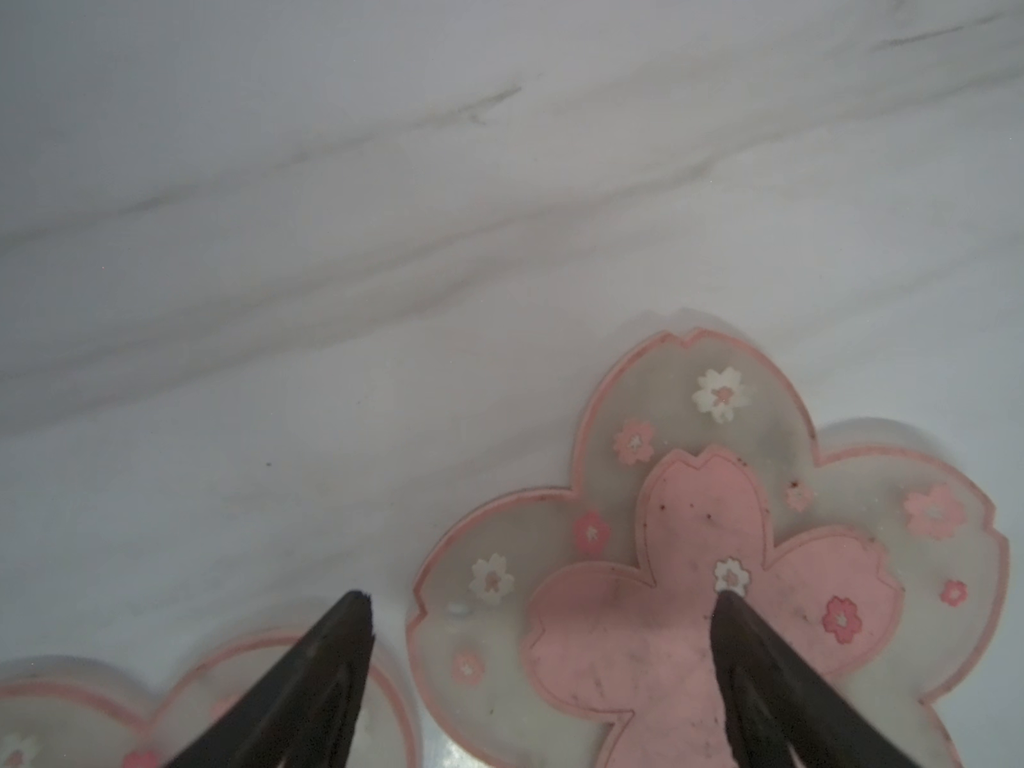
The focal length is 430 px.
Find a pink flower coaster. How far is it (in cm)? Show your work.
Position in the image: (558, 649)
Edge pixels: (434, 549), (1007, 549)
Size in the image = 1007 - 434 = 573 px
True size ≈ 15.5 cm
Depth = focal length × true size / size in the image = 430 × 15.5 / 573 = 11.6 cm
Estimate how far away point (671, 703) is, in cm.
11.1
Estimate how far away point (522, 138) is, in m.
0.117
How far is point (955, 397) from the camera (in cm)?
12.1
